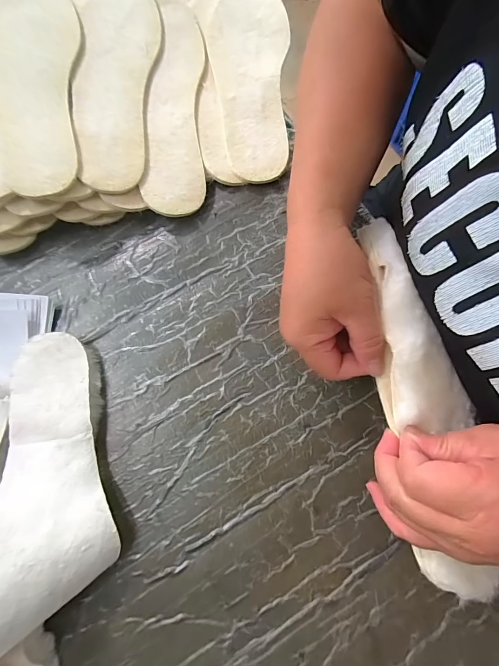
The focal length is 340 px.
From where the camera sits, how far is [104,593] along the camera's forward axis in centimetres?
27.7

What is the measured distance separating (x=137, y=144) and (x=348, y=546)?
1.321ft

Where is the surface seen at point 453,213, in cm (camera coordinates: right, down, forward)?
(11.4, -6.7, 19.0)

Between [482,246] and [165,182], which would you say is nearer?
[482,246]

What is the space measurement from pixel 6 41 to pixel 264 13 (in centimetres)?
27.7

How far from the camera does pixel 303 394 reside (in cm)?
30.7

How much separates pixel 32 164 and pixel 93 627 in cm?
38.3

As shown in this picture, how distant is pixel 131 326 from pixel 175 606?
23.0cm

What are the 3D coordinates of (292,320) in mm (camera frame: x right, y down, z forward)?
(29, -9, 230)

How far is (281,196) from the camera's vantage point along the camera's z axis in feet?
1.14

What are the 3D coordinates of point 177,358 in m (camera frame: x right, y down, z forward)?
(-0.067, 0.023, 0.319)

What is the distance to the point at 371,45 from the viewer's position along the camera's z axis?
0.23 metres

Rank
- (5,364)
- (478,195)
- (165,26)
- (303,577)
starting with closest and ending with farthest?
(478,195)
(303,577)
(5,364)
(165,26)

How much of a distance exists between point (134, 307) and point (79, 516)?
0.577 feet

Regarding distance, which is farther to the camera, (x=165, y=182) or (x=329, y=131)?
(x=165, y=182)

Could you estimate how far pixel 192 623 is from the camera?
0.27m

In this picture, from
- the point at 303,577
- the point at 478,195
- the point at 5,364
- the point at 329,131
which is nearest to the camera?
the point at 478,195

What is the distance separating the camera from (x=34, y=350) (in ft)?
0.99

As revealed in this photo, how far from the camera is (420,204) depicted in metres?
0.21

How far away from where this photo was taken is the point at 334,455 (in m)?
0.29

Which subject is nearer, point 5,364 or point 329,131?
point 329,131

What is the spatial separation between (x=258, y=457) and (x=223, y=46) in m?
0.43

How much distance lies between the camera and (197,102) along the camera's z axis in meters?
0.36
